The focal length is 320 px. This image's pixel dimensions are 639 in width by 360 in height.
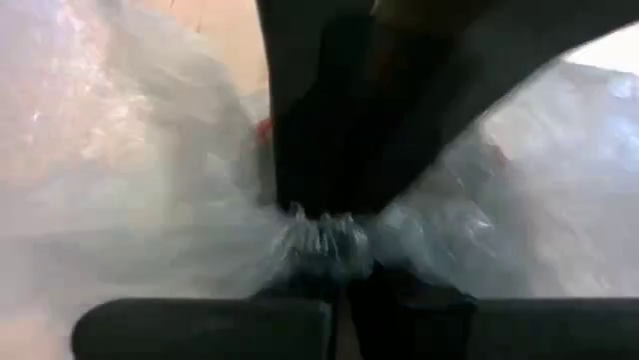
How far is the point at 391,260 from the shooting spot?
75 millimetres

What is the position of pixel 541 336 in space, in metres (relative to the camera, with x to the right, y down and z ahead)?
(0.025, 0.018, 0.037)

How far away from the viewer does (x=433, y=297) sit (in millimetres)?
57

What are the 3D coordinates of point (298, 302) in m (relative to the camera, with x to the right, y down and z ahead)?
(-0.002, 0.013, 0.035)

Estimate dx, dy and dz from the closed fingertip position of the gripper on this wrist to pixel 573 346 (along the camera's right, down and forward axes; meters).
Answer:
(0.019, 0.001, -0.072)

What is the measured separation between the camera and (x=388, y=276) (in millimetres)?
66

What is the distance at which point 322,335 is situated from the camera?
0.04 metres

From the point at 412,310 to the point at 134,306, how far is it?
3.9cm

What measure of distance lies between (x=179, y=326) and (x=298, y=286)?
2.9cm

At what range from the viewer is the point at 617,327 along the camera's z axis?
0.04m

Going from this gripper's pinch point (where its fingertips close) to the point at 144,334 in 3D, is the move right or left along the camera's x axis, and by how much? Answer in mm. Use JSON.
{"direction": "left", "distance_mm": 30}

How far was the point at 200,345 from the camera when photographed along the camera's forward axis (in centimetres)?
3.6

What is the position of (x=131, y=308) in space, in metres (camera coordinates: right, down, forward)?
(-0.020, 0.014, 0.034)

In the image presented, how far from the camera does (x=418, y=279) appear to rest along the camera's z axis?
0.07 metres

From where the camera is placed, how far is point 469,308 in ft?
0.12

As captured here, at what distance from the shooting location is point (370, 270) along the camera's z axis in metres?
0.07
